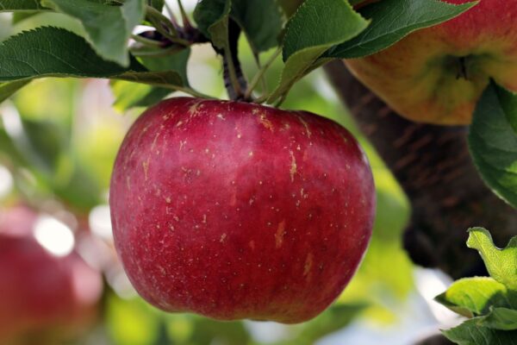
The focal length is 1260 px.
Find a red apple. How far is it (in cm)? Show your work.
Location: (239, 209)
Edges: (109, 196), (370, 224)
Size in pixels = sqrt((370 - 109)^2 + (224 - 196)^2) = 262 px
True size ≈ 7.6 cm
Distance = focal length * true size / size in pixels = 1260 * 7.6 / 262 = 36.5 cm
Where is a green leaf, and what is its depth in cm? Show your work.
Location: (148, 91)
Edges: (115, 105), (189, 53)
Size in pixels = sqrt((189 - 115)^2 + (105 - 53)^2) = 90 px
True size ≈ 3.2 cm
Distance = focal length * true size / size in pixels = 1260 * 3.2 / 90 = 44.8 cm
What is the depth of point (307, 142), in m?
0.365
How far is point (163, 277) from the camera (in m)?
0.371
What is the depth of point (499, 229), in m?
0.521
